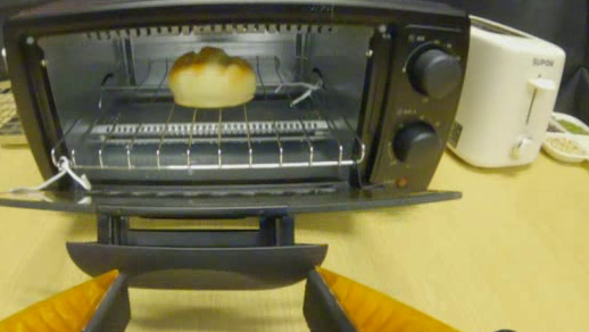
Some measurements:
Of the door handle at (197, 263) and the white toaster at (506, 94), the one with the larger depth is the white toaster.
Depth-wise, the spot at (473, 44) exceeds the spot at (144, 312) by 0.127 m.
Relative to the camera, the spot at (413, 221) sits at a depth of 0.314 m.
The camera sees the spot at (463, 17) at a depth of 0.219 m.
Between the spot at (520, 221) and the spot at (393, 312), the object deeper in the scene is the spot at (520, 221).
The spot at (472, 242) has a depth from the camera of 0.293 m.
The distance of the white toaster at (506, 94) from the door handle at (197, 263) is about 0.348 m.
